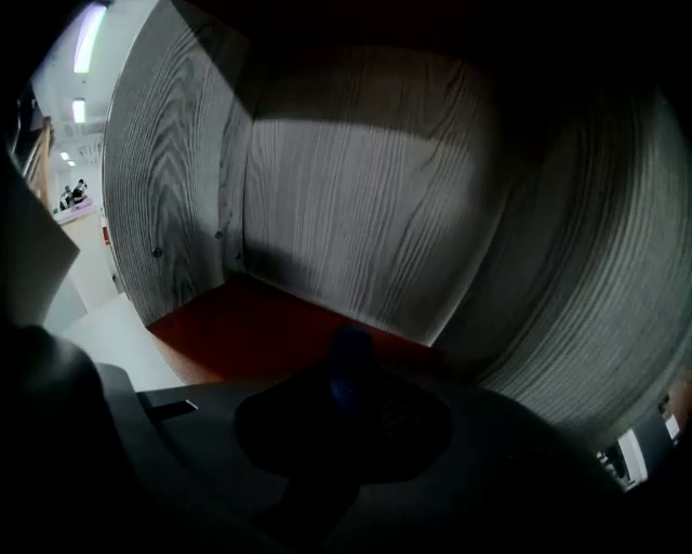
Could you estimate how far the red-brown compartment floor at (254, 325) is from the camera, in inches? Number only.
5.2
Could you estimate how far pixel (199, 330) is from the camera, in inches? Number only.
4.2
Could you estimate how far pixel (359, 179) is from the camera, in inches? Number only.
4.6
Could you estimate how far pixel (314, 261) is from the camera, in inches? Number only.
6.3
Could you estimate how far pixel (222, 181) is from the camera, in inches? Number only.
4.8
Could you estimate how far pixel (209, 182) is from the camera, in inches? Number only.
4.3
